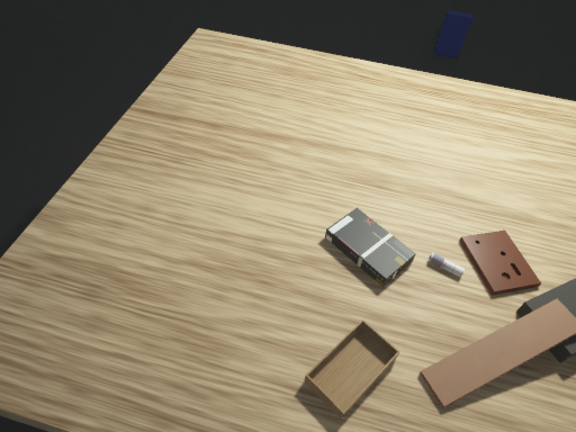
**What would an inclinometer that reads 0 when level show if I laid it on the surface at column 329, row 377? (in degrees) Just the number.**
0

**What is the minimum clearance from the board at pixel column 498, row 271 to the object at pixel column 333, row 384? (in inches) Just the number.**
7.1

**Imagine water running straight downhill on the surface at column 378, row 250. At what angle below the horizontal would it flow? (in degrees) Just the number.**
0

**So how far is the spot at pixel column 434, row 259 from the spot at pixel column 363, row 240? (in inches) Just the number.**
4.2

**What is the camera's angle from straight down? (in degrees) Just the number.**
41

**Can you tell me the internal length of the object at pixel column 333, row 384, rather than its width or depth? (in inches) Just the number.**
4.0

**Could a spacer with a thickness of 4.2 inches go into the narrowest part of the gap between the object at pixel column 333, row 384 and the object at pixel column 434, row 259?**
yes

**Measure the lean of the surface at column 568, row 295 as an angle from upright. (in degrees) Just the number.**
90

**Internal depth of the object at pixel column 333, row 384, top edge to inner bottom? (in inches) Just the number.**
0.7

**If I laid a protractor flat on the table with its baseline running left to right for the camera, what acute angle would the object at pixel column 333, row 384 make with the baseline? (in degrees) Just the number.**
44

